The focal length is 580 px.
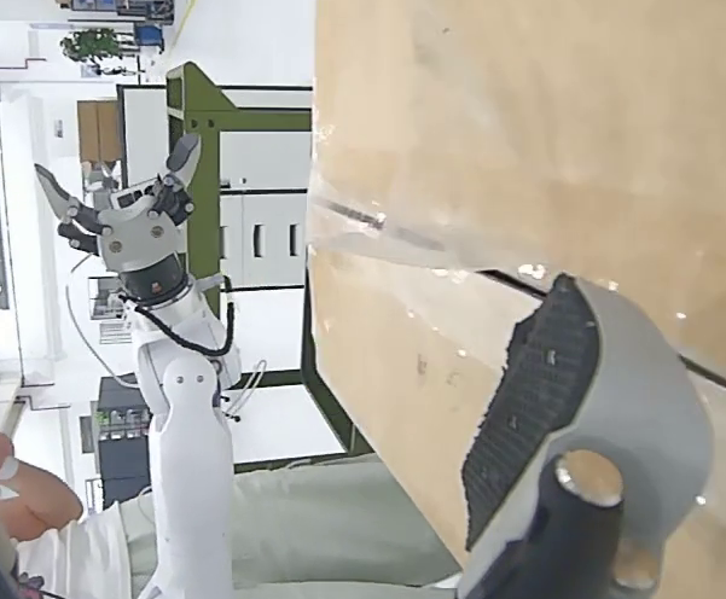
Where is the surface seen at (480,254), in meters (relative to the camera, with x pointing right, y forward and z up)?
(0.037, 0.201, 0.015)

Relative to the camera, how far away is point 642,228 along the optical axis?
5.55 inches

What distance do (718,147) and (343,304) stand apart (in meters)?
0.220

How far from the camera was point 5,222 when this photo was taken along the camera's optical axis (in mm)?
5834

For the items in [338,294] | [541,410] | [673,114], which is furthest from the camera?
[338,294]

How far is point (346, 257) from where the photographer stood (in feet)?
1.028

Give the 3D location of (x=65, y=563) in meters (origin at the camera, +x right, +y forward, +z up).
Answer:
(-0.411, 0.734, -0.369)

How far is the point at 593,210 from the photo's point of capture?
153 millimetres

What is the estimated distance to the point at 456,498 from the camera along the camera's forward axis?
234 mm

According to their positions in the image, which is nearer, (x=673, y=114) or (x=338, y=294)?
(x=673, y=114)

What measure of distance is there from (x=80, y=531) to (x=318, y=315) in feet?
2.179

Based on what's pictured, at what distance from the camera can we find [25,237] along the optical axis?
19.279ft

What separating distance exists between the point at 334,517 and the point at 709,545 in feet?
2.514

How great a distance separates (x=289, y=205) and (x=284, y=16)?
1.289 m

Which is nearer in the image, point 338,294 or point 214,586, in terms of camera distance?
point 338,294

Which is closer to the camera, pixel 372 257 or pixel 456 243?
pixel 456 243

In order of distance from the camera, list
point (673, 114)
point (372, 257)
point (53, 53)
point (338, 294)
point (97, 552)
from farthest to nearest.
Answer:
point (53, 53) > point (97, 552) > point (338, 294) > point (372, 257) > point (673, 114)

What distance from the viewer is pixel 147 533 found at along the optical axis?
779 mm

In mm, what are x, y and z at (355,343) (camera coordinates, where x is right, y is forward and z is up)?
(-7, 313, -23)

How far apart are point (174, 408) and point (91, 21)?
6.066 metres

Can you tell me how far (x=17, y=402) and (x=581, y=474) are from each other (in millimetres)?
7376

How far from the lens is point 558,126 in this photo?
161mm

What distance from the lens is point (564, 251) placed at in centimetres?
16.4
